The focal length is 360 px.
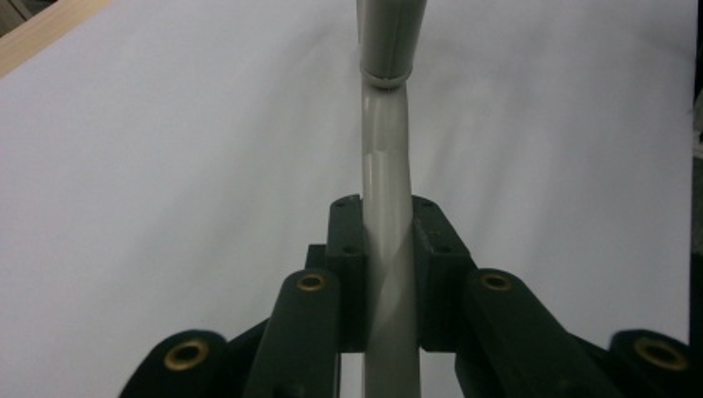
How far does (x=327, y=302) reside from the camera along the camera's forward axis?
66 mm

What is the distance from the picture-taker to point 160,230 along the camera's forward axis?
21.9cm

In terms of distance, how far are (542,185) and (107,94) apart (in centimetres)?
32.8

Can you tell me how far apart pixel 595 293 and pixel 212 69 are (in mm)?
309

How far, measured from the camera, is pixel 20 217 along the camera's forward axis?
0.742ft

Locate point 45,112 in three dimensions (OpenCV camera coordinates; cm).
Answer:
(-23.3, -6.6, 27.3)

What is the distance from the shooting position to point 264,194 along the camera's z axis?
23.2 cm

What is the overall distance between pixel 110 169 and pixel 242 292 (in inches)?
5.28

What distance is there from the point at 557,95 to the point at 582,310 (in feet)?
0.537

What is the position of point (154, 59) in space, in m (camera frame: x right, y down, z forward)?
(-0.166, -0.118, 0.302)

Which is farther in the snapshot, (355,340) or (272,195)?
(272,195)

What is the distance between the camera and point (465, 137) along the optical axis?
254mm

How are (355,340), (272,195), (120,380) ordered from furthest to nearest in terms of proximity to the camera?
(272,195), (120,380), (355,340)

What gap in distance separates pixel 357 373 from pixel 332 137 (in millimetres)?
154

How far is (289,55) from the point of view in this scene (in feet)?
0.990

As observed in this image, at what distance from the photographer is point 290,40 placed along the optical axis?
311mm

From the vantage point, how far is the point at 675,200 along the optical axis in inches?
8.82

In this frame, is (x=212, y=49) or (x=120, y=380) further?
(x=212, y=49)

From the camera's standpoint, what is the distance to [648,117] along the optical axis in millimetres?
259

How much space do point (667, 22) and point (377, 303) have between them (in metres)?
0.398

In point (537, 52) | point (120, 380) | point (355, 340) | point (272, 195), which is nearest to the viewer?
point (355, 340)

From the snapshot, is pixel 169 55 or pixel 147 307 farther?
pixel 169 55

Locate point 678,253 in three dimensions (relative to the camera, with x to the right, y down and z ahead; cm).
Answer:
(18.8, 3.2, 20.6)
